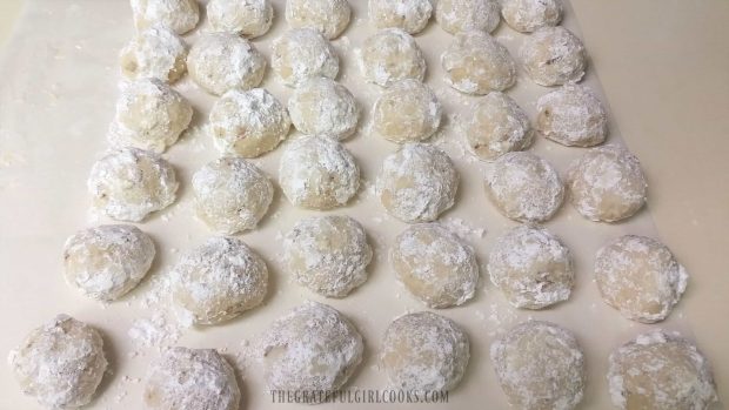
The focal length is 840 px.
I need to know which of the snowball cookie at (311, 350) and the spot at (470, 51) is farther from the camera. the spot at (470, 51)
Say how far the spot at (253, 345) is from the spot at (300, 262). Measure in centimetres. approx. 3.6 centimetres
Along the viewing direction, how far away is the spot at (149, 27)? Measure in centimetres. approx. 39.7 centimetres
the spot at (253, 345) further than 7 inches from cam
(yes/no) yes
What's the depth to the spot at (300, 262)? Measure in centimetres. approx. 32.8 centimetres
